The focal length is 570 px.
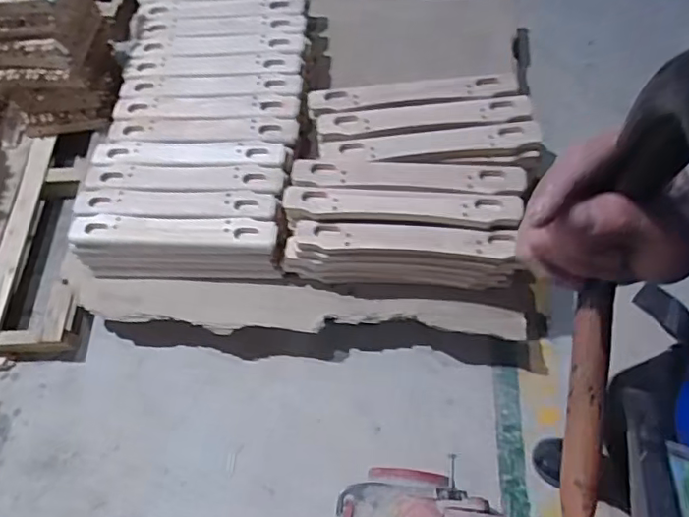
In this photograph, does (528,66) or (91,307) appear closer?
(91,307)

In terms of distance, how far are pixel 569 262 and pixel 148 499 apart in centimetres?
124.0

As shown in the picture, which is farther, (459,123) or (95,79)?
(95,79)

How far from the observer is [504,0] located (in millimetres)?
1815

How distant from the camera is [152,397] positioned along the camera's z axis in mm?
1366

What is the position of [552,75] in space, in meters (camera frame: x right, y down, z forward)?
(0.650, -0.574, 1.825)

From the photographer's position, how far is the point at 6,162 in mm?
1592

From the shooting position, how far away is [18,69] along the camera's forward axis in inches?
56.54

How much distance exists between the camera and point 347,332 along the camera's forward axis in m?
1.341

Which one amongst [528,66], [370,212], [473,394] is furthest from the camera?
[528,66]

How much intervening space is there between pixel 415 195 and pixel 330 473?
64.2 centimetres

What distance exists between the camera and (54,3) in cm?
131.5

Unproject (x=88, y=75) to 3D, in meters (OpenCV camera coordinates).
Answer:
(-0.699, -0.501, 1.515)

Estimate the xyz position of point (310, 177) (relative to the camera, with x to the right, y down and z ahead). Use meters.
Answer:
(-0.077, -0.180, 1.257)

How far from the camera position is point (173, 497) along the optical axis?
1261 mm

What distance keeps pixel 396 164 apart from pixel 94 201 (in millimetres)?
717

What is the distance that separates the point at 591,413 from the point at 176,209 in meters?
1.128

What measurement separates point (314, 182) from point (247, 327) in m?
0.370

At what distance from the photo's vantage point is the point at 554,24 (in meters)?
1.870

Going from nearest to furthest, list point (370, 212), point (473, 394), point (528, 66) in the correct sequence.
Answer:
point (370, 212) < point (473, 394) < point (528, 66)

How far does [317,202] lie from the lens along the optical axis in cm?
122.8

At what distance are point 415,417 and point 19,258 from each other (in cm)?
111.2

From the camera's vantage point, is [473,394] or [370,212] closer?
[370,212]
